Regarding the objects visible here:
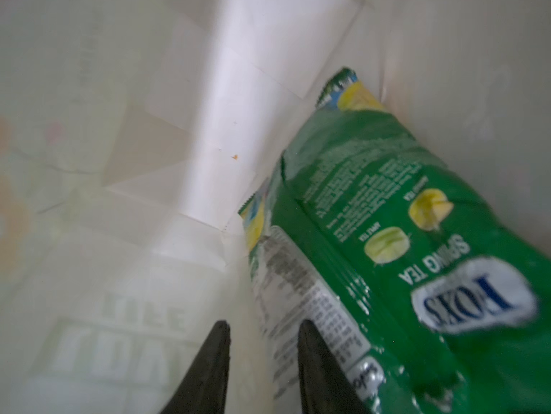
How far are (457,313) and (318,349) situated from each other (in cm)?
4.3

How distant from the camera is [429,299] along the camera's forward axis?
3.29 inches

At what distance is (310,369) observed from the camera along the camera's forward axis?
0.248 ft

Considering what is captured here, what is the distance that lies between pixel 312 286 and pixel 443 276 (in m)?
0.045

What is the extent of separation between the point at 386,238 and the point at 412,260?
10 mm

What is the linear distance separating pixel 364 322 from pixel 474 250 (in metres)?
0.041

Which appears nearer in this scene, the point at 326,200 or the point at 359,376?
the point at 359,376

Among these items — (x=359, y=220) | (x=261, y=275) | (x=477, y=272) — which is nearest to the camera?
(x=477, y=272)

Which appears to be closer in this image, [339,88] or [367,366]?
[367,366]

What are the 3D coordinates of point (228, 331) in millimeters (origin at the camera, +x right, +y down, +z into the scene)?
(-18, 44, 93)

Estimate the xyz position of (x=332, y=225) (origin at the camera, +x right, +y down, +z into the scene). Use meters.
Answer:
(0.024, 0.007, 0.105)

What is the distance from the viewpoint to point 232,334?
17.2cm

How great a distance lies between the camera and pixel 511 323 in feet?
0.231

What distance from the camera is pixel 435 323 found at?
82 mm

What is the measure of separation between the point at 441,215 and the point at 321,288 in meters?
0.049

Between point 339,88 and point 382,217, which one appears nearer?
point 382,217

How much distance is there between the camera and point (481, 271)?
7.5 cm

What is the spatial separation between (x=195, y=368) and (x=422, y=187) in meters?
0.091

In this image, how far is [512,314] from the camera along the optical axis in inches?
2.77

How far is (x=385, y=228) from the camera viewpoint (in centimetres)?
9.3

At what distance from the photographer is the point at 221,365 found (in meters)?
0.078

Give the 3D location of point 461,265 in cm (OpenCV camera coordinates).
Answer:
(5.7, 1.7, 7.9)

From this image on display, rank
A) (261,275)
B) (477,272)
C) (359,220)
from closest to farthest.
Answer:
1. (477,272)
2. (359,220)
3. (261,275)
